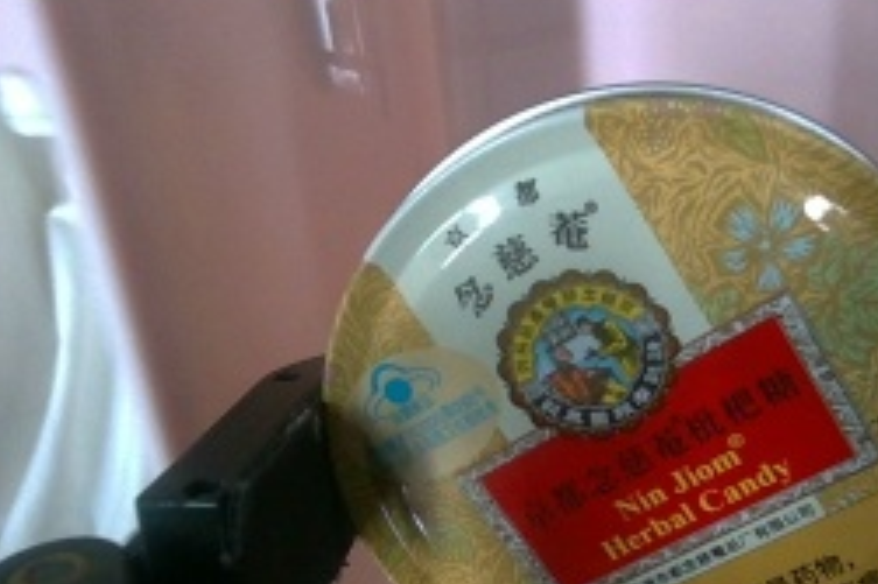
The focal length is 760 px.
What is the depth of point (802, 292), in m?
0.074
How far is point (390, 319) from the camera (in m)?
0.079
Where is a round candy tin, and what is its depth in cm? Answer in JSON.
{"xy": [662, 389], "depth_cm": 7.8}
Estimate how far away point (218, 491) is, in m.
0.068
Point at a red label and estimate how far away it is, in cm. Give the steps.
Pixel: (603, 498)
Edge pixels: (529, 544), (818, 386)
Apparent size = sqrt((818 - 529)**2 + (544 - 386)**2) = 329 px
True size ~ 3.5 cm
Distance from the camera = focal length * true size / apparent size = 760 * 3.5 / 329 = 8.1 cm
